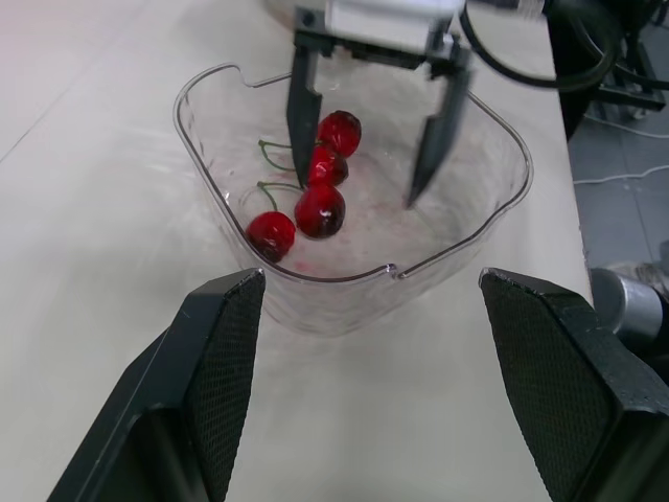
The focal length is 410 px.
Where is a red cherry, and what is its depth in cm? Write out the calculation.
Pixel: (340, 130)
Opposite edges: (331, 146), (352, 115)
Size in pixels = √((352 − 331)² + (146 − 115)²) = 37 px
Actual size ≈ 2.7 cm
Depth = focal length × actual size / size in pixels = 410 × 2.7 / 37 = 29.9 cm
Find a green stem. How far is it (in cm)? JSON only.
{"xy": [263, 143], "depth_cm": 28.7}
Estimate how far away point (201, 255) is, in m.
0.241
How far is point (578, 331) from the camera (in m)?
0.067
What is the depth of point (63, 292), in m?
0.221
